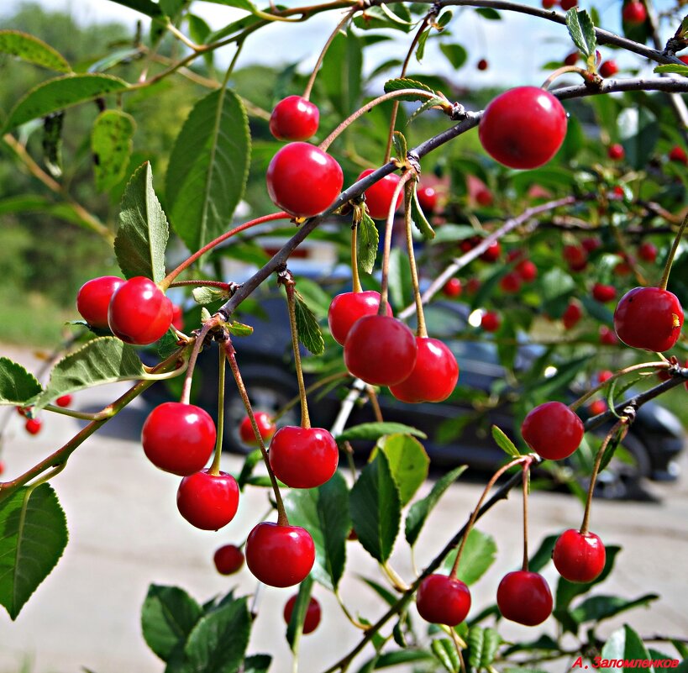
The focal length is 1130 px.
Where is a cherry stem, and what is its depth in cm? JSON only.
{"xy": [255, 429], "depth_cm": 24.3}
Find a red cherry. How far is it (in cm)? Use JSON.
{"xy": [523, 128], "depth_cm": 22.7}
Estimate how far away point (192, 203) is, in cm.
34.4
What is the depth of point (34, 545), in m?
0.259
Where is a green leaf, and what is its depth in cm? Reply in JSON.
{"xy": [209, 168], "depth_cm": 34.1}
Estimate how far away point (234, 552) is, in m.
0.408
